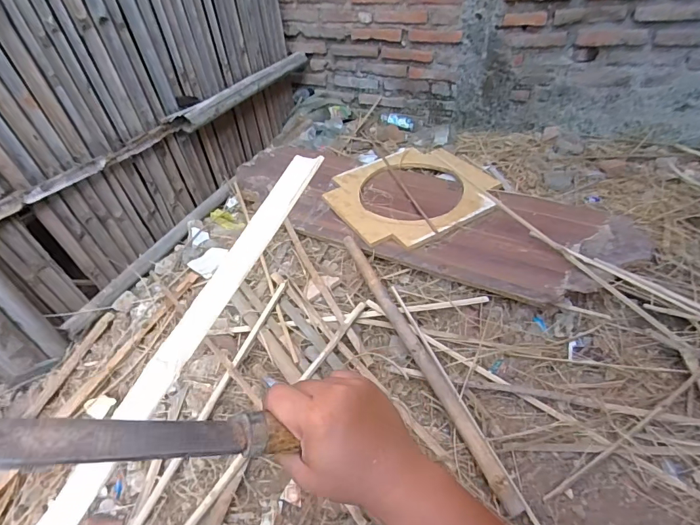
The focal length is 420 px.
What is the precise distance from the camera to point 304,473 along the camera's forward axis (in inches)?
12.66

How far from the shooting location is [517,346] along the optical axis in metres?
0.993

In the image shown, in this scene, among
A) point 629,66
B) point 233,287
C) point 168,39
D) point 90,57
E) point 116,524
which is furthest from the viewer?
point 629,66

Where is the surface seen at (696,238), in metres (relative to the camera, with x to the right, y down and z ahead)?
(0.925, -0.064, 1.123)

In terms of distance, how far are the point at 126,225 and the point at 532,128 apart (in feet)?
4.705

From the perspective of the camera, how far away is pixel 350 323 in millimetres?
1025

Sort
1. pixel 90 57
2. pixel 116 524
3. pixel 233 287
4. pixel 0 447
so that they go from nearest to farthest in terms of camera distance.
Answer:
1. pixel 0 447
2. pixel 233 287
3. pixel 116 524
4. pixel 90 57

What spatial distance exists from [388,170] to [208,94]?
0.639 metres

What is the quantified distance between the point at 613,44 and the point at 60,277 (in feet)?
5.806

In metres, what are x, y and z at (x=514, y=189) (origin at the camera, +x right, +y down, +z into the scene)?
(0.511, -0.225, 1.305)

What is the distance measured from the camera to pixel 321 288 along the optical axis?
1.126m

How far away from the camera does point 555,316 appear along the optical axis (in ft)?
3.449

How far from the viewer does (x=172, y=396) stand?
94.8 cm

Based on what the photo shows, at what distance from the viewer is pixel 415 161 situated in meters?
1.471

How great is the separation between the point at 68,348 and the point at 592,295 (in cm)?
131.6

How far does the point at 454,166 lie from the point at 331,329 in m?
0.715

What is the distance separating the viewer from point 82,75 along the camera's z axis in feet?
3.305

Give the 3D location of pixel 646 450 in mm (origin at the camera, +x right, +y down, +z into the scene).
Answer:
(574, 364, 814)

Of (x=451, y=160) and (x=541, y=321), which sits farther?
(x=451, y=160)

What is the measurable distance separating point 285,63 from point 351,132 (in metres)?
0.364

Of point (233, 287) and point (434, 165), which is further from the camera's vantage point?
point (434, 165)

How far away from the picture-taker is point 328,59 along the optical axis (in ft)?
5.799

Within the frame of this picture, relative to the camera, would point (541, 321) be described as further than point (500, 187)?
No
